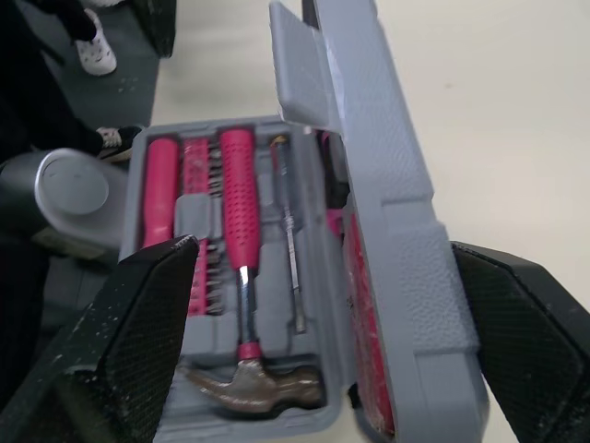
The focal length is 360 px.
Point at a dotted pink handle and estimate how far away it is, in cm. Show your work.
Position in the image: (236, 142)
Opposite edges: (223, 200), (256, 198)
Size in pixels = √((256 - 223)² + (200 - 198)²) = 33 px
Physical size ≈ 2.1 cm
Depth = focal length × physical size / size in pixels = 360 × 2.1 / 33 = 22.9 cm
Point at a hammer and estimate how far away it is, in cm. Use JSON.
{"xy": [256, 391], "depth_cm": 18.9}
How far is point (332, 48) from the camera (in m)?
0.103
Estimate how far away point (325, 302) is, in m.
0.209
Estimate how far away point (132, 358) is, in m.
0.060
